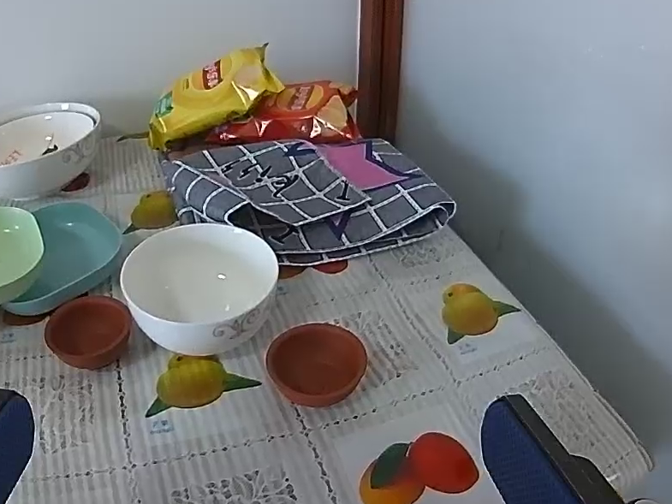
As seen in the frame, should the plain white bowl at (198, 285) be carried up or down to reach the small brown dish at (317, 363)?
down

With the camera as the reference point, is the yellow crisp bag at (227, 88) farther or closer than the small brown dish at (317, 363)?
farther

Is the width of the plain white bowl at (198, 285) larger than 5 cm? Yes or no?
yes

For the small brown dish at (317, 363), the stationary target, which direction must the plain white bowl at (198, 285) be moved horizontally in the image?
right

